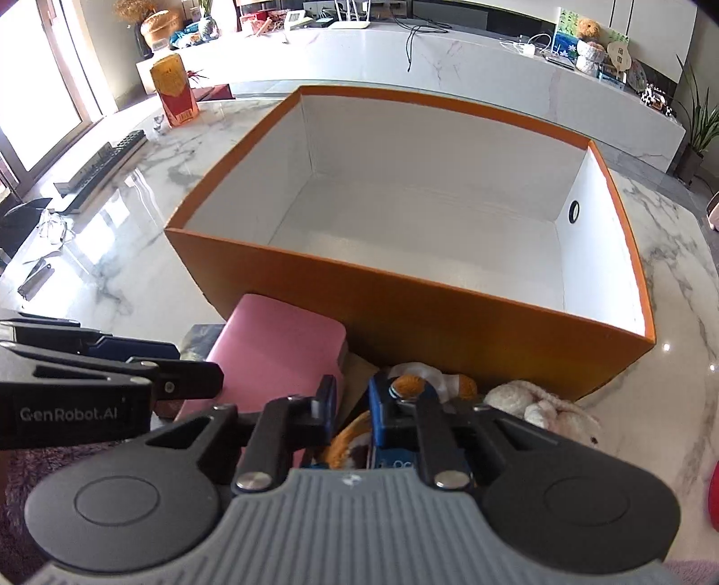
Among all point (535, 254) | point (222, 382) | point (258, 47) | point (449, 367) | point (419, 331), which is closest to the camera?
point (222, 382)

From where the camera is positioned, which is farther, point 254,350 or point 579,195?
point 579,195

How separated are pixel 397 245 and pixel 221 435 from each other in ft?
0.899

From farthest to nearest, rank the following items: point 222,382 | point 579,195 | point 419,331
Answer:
point 579,195, point 419,331, point 222,382

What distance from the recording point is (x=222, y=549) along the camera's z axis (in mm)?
37

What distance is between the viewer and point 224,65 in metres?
1.567

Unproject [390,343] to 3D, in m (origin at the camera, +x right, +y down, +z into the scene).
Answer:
(0.024, 0.027, 0.222)

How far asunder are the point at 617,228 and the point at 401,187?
238mm

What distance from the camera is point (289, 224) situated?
1.141 feet

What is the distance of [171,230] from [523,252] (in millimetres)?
313

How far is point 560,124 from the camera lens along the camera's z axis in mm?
1236

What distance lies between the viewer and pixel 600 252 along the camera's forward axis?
0.214 m

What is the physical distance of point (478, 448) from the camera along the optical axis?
0.242ft

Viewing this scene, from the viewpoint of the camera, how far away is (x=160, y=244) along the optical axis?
0.348 metres

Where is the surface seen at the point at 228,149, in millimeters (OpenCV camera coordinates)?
(-191, -233, 447)

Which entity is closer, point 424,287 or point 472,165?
point 424,287

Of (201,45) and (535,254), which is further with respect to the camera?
(201,45)

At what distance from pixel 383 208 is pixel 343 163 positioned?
74 mm

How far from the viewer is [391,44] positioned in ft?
4.090

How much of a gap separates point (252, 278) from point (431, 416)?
6.28 inches

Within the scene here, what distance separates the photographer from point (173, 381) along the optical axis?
0.451ft

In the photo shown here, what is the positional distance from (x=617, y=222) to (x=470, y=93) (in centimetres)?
152.2

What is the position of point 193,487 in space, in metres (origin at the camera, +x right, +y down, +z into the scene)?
(-0.030, 0.034, 0.050)
